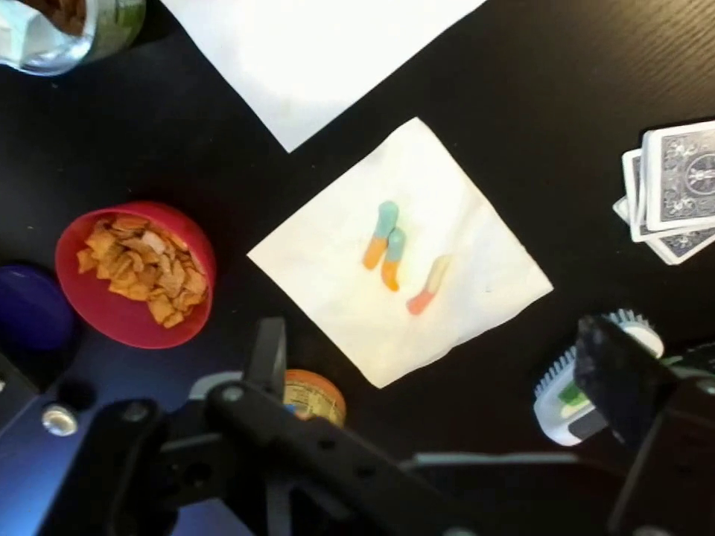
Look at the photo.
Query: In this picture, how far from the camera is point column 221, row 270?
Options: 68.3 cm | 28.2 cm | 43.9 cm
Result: 43.9 cm
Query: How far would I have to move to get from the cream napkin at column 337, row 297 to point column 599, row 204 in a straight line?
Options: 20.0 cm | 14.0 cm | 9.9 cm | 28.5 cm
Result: 20.0 cm
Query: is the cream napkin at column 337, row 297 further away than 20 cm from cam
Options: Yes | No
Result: Yes
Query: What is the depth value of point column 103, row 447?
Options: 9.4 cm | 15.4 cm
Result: 9.4 cm
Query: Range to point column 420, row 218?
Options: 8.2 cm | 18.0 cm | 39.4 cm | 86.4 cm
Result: 39.4 cm
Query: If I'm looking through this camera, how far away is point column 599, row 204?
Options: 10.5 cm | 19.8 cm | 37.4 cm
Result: 37.4 cm
